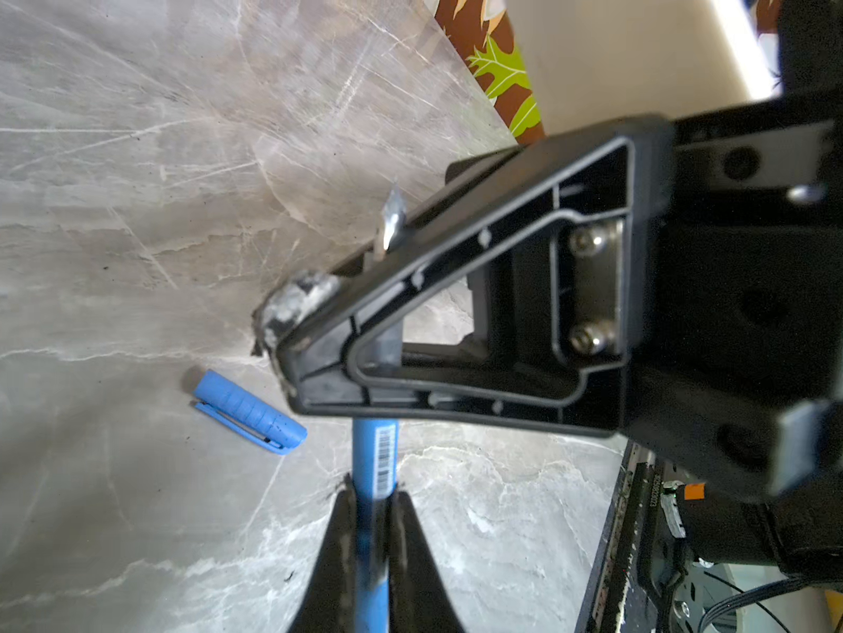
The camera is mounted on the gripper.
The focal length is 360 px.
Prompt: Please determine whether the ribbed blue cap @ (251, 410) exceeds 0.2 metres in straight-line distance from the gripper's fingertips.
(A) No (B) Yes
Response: (A) No

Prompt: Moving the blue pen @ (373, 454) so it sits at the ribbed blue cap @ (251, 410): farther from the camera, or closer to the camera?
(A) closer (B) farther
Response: (B) farther

